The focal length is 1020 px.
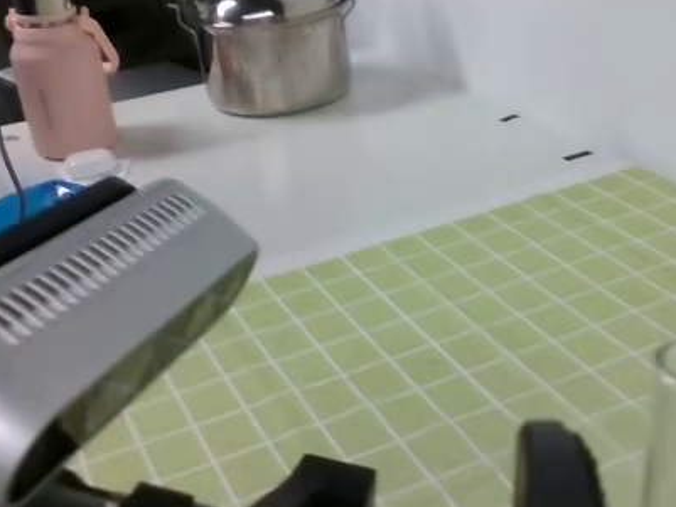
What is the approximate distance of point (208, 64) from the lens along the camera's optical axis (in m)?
1.403

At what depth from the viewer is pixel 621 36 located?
1.055 metres

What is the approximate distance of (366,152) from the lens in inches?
47.86

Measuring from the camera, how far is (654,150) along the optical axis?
1050 millimetres

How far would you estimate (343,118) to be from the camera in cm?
133.0

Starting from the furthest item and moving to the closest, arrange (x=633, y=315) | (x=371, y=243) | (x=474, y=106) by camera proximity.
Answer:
1. (x=474, y=106)
2. (x=371, y=243)
3. (x=633, y=315)

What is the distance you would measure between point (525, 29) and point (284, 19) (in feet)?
1.022

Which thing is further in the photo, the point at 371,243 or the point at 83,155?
the point at 83,155

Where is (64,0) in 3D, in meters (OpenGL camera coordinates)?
(-0.331, 0.307, -1.273)

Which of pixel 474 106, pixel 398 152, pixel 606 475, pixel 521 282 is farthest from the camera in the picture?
pixel 474 106

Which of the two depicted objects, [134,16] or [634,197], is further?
[134,16]

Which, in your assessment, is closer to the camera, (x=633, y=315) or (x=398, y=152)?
(x=633, y=315)

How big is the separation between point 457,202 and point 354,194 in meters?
0.117

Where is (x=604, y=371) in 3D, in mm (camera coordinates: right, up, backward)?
(195, -86, -743)

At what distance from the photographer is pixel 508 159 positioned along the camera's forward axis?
1.162 m

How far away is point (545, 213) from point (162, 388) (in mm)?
421

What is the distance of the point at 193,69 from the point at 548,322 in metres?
1.518

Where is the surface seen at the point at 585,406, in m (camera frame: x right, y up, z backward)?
(0.172, -0.107, -0.707)

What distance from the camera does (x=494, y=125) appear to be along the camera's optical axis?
1.262 metres

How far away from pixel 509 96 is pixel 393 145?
0.580 ft

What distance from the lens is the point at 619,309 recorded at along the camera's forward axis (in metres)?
0.817

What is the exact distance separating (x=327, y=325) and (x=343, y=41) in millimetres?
664

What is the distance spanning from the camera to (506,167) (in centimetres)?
113.6
